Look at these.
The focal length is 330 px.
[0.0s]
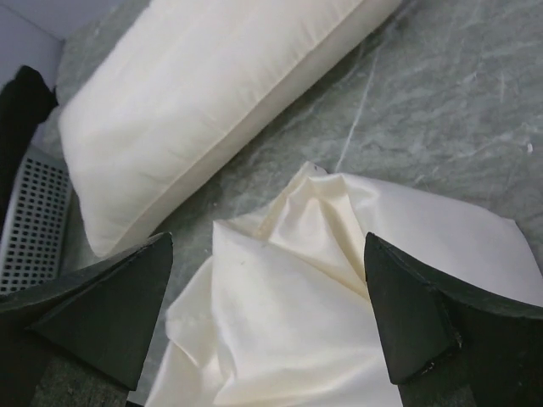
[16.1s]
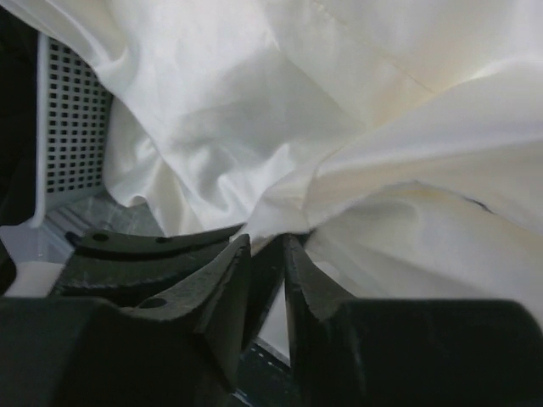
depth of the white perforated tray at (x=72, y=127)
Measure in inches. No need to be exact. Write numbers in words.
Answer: sixteen inches
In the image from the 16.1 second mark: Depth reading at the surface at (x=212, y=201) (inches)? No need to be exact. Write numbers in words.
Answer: thirteen inches
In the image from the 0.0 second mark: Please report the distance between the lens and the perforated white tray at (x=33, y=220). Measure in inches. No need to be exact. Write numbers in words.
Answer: twenty-one inches
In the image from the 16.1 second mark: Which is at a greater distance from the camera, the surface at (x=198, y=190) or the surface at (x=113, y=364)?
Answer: the surface at (x=198, y=190)
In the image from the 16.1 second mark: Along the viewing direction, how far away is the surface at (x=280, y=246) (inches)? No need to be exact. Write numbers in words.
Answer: seven inches
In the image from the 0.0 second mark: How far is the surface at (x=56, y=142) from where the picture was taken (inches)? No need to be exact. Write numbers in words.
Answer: twenty-seven inches
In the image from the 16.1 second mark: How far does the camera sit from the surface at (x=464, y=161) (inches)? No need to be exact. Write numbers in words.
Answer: six inches
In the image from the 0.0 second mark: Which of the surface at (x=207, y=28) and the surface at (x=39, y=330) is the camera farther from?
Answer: the surface at (x=207, y=28)
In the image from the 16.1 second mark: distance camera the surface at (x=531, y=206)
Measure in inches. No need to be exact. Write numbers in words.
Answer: seven inches
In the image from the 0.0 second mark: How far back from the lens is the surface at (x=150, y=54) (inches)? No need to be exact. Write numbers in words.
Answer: seventeen inches
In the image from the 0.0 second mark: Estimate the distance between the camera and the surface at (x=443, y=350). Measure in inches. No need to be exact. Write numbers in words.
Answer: three inches
